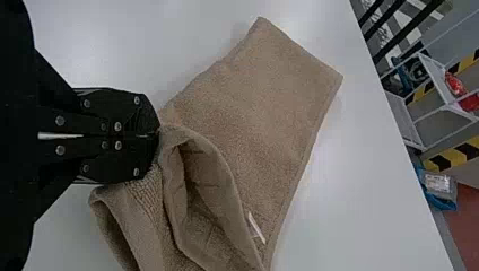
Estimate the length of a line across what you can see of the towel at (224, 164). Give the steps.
Real size ≈ 17.1 cm
Opposite edges: (160, 110), (284, 215)
Apparent size = √((284 - 160)² + (215 - 110)²) = 162 px
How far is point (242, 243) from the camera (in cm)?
21.3
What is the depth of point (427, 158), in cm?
193.4
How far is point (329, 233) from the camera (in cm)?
28.0
